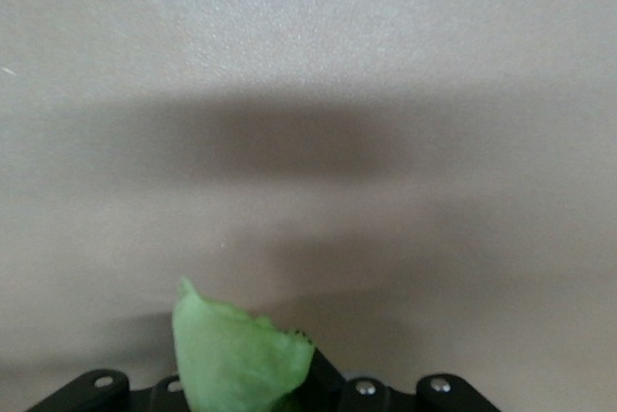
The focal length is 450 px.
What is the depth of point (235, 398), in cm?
10.9
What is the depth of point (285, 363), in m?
0.111
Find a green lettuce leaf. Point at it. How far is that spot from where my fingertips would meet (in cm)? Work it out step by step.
Where the fingertips would meet: pixel (286, 352), depth ≈ 16.4 cm
Green lettuce leaf: pixel (237, 368), depth ≈ 10.6 cm
Ahead = object depth - fingertip depth = 10.6 - 16.4 = -5.8 cm
Right of the fingertips ≈ -0.8 cm
Down from the fingertips ≈ -1.8 cm
Distance = sqrt(ahead^2 + right^2 + down^2) = sqrt((-5.8)^2 + (-0.8)^2 + (-1.8)^2) = 6.1 cm
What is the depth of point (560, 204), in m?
0.154
